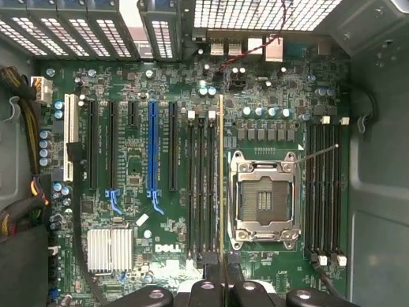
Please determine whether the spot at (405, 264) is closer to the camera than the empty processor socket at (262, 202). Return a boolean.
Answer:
true
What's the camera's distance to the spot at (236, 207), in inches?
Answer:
12.6 inches
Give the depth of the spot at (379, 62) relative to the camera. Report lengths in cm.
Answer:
28.1 centimeters
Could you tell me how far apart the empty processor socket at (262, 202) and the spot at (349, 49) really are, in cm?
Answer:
16.6 centimeters
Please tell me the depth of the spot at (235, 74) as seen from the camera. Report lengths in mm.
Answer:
320 millimeters
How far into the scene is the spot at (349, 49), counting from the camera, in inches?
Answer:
10.8 inches
